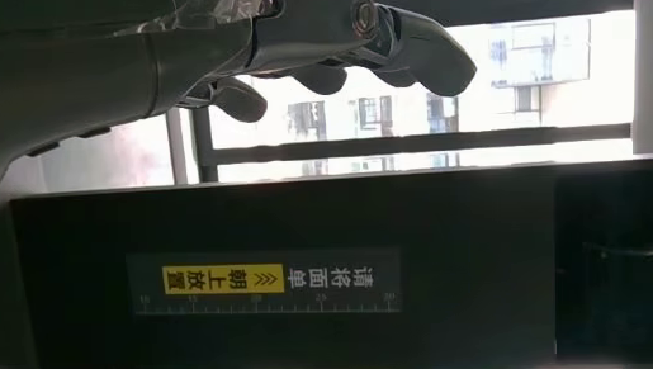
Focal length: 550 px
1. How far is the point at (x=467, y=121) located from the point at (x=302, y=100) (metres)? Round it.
0.8 meters
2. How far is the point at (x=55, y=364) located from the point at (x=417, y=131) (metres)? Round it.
2.4 meters
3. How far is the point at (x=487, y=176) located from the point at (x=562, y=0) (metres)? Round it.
2.5 meters
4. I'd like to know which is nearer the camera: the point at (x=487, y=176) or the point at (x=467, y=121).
The point at (x=487, y=176)
